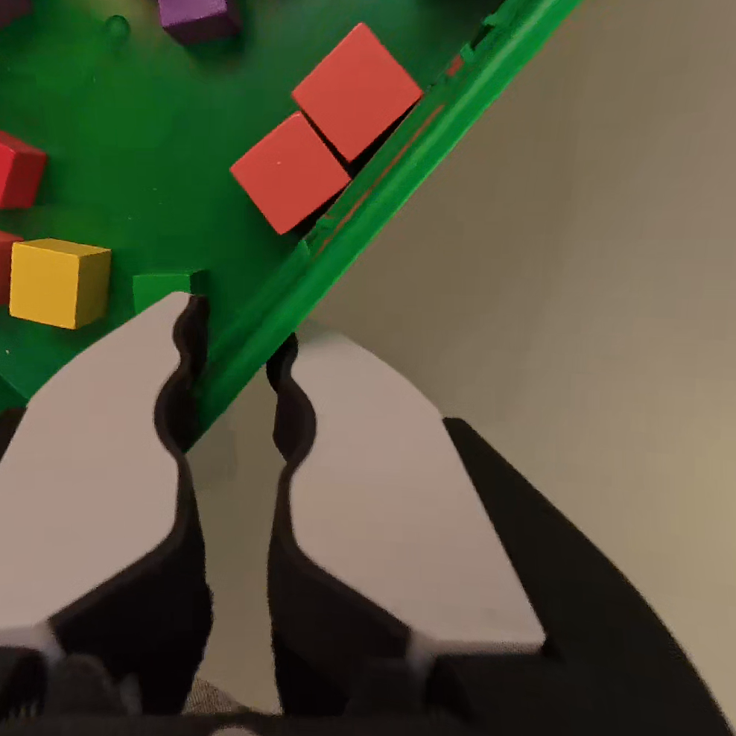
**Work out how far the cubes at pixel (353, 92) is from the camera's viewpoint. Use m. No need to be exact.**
I'd say 0.15 m.

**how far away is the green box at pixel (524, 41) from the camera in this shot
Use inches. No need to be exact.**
Maybe 4 in.

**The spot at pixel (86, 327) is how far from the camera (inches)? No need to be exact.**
I'd estimate 8 in.

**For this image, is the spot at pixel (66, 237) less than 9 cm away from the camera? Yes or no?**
No

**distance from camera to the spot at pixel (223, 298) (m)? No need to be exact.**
Maybe 0.19 m.

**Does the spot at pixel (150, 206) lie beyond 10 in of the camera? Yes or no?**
No

